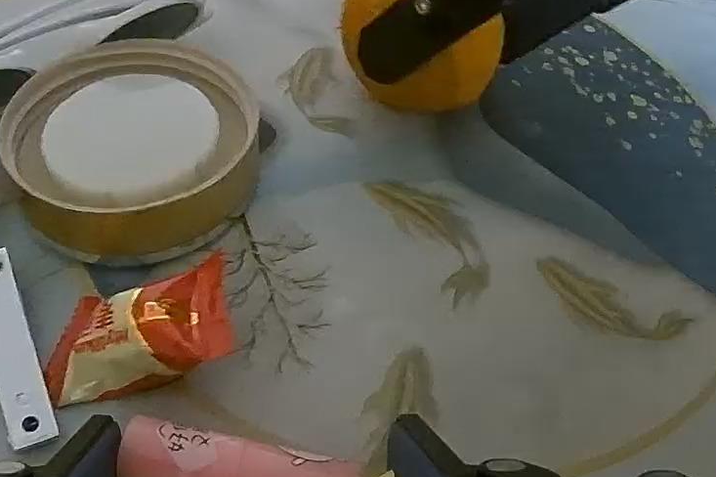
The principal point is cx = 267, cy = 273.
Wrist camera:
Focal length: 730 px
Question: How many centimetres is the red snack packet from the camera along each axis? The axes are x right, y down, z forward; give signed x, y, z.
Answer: (-2.5, 1.8, 16.0)

